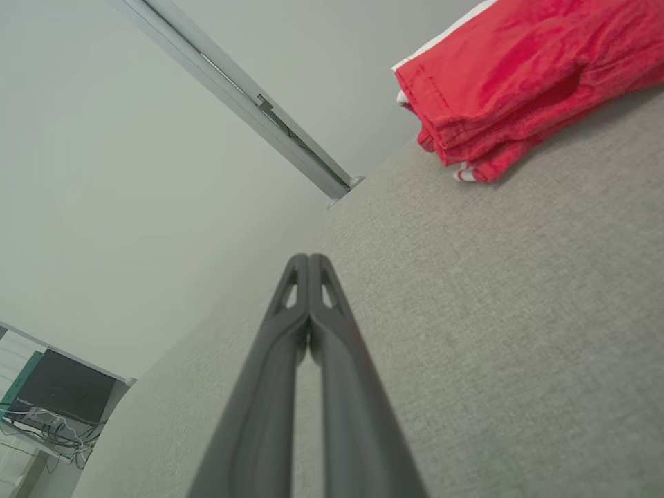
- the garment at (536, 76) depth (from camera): 8.0 inches.
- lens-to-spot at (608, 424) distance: 5.2 inches.
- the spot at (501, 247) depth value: 8.3 inches.
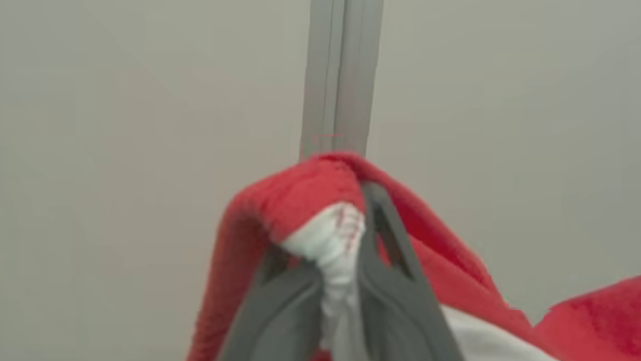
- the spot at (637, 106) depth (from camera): 21.6 inches.
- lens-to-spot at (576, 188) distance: 21.7 inches.
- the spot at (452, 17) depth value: 17.5 inches.
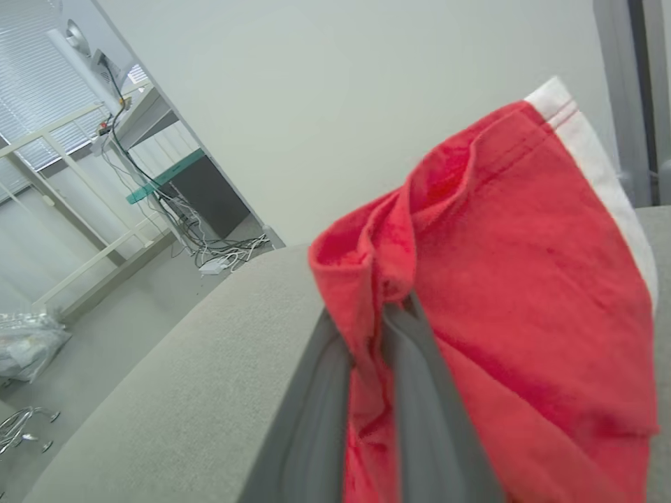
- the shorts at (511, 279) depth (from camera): 4.9 inches.
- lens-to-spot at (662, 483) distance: 4.8 inches.
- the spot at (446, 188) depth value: 5.1 inches.
